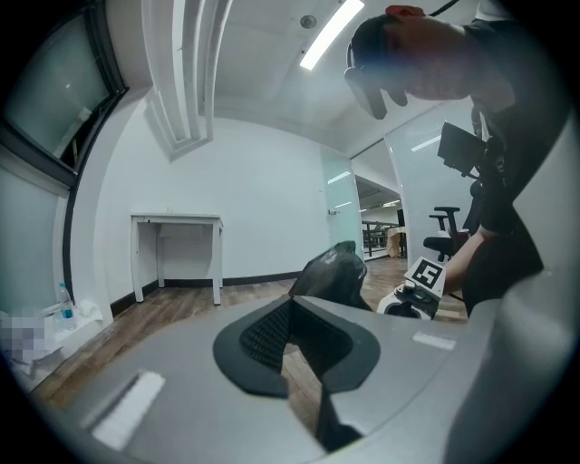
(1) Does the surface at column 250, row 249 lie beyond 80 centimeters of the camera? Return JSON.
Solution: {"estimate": true}
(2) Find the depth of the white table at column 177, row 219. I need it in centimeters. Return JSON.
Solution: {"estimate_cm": 97.6}
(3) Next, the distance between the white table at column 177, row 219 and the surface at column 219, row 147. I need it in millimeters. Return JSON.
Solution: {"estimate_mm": 1413}
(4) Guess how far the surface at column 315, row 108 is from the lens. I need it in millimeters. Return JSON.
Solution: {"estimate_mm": 2384}
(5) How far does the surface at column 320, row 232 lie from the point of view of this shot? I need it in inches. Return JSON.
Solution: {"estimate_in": 91.3}
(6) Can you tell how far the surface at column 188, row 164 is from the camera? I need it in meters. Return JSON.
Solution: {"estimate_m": 1.552}
